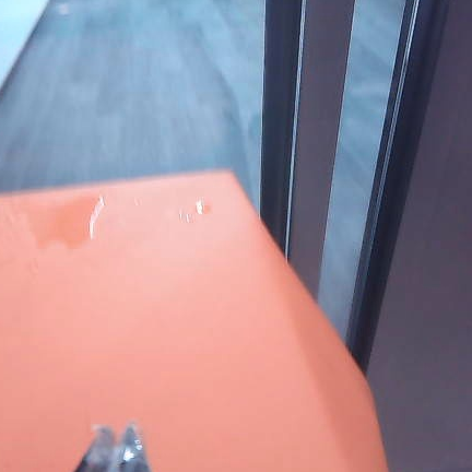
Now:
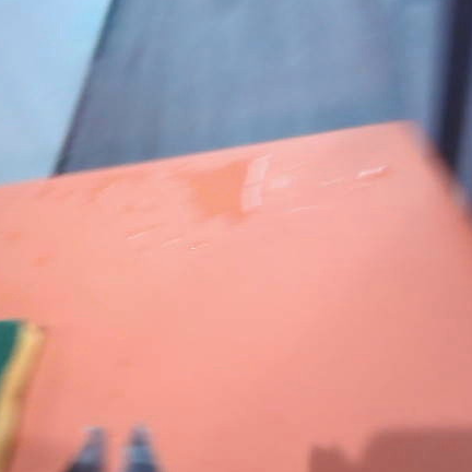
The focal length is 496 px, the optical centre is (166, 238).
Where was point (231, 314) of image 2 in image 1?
[57, 323]
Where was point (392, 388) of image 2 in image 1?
[200, 376]
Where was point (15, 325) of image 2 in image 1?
out of view
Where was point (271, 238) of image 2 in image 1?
[105, 259]
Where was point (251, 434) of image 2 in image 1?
[62, 429]
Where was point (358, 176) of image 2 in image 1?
[186, 210]
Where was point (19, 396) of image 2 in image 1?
out of view
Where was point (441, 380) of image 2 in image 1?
[242, 366]
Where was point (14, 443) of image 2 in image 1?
out of view
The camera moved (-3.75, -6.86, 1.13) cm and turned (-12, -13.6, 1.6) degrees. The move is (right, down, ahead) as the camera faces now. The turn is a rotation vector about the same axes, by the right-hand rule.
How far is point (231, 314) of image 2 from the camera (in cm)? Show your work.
Same point in image 1: (57, 323)
Lens distortion: small
Without the rotation = (57, 323) rotated by (12, 13.6, -1.6) degrees = (178, 218)
Parallax in y = 218 − 314 = -96 px
Pixels from centre = 218 − 238 = -20 px
Depth = (focal length × move down − pixels from centre × move ahead) / parallax = (496 × (-6.86) − (-20) × 1.13) / (-96) = (-3402.56 − (-22.6)) / (-96) = -3379.96 / (-96) = 35.2 cm
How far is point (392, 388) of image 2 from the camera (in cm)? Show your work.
Same point in image 1: (200, 376)
Lens distortion: small
Without the rotation = (200, 376) rotated by (12, 13.6, -1.6) degrees = (322, 269)
Parallax in y = 269 − 388 = -119 px
Pixels from centre = 269 − 238 = 31 px
Depth = (focal length × move down − pixels from centre × move ahead) / parallax = (496 × (-6.86) − 31 × 1.13) / (-119) = (-3402.56 − 35.03) / (-119) = -3437.59 / (-119) = 28.9 cm
